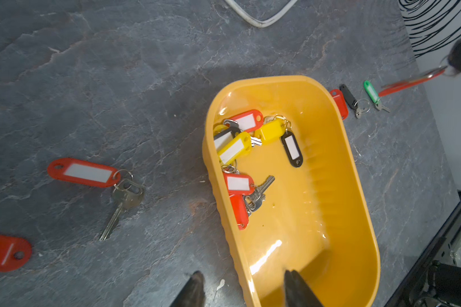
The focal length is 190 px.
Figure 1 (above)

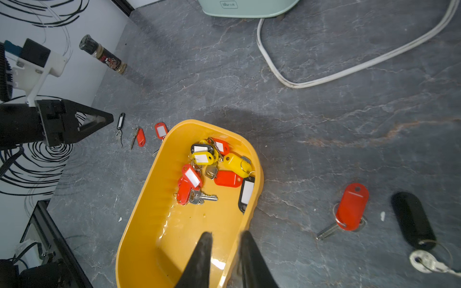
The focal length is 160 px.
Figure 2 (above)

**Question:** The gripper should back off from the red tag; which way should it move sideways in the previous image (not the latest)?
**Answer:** Right

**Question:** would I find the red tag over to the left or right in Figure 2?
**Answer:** Right

